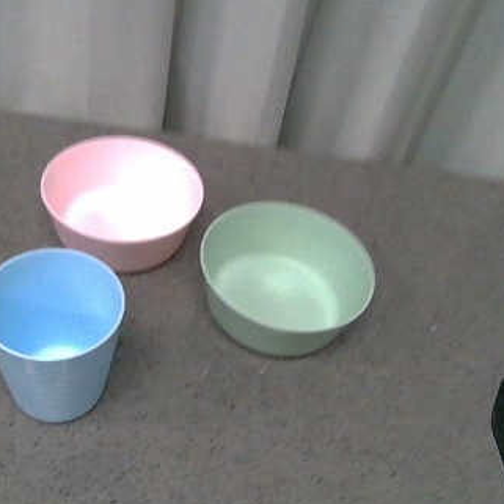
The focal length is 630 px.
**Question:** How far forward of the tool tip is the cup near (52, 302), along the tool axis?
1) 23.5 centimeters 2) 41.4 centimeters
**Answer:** 1

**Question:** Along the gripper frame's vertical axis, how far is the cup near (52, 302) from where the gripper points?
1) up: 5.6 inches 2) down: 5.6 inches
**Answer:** 2

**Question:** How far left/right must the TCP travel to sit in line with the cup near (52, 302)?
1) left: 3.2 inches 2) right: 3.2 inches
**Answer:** 1

